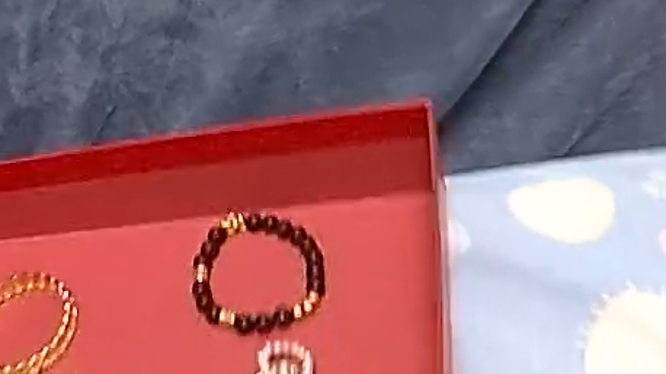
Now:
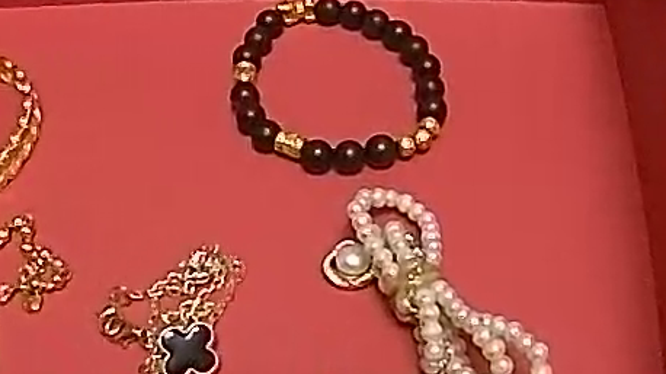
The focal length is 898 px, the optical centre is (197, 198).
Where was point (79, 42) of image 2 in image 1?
[96, 259]
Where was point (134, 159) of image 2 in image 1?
[135, 336]
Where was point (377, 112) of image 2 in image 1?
[281, 291]
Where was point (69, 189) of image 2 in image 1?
[97, 359]
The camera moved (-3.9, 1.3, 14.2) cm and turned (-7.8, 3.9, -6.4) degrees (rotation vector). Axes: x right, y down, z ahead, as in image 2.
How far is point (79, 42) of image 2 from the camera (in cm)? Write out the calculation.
Same point in image 1: (96, 259)
Lens distortion: small
Without the rotation = (96, 259) rotated by (7.8, -3.9, 6.4) degrees = (34, 122)
Parallax in y = 122 - 42 = 80 px
Pixels from centre = 122 - 198 = -76 px
Depth = (focal length * move down - pixels from centre * move ahead) / parallax = (898 * 1.3 - (-76) * 14.2) / 80 = (1167.4 - (-1079.2)) / 80 = 2246.6 / 80 = 28.1 cm
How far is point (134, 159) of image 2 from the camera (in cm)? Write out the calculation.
Same point in image 1: (135, 336)
Lens distortion: small
Without the rotation = (135, 336) rotated by (7.8, -3.9, 6.4) degrees = (66, 202)
Parallax in x = 66 - 134 = -68 px
Pixels from centre = 66 - 197 = -131 px
Depth = (focal length * move right - pixels from centre * move ahead) / parallax = (898 * (-3.9) - (-131) * 14.2) / (-68) = (-3502.2 - (-1860.2)) / (-68) = -1642 / (-68) = 24.1 cm
